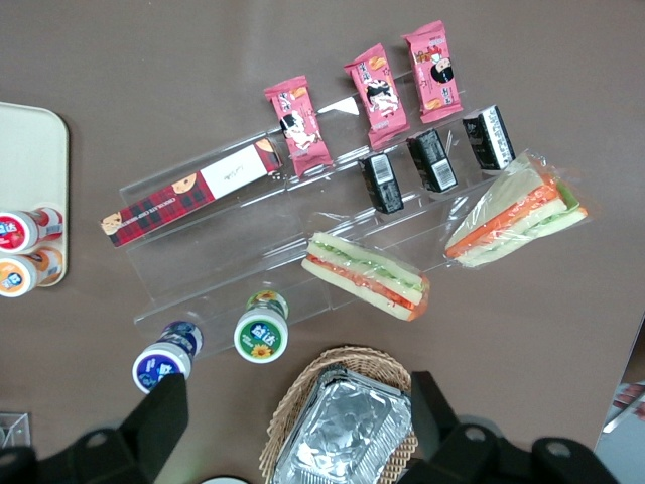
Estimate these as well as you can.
1. When you look at this picture and think about how far things are from the camera, which would you say is nearer, the cream tray or the long narrow wrapped sandwich?
long narrow wrapped sandwich
2. How much distance separates the camera from the foil container in millimetres? Roughly is fine.
614
3. The long narrow wrapped sandwich width in millimetres? Roughly is fine.
52
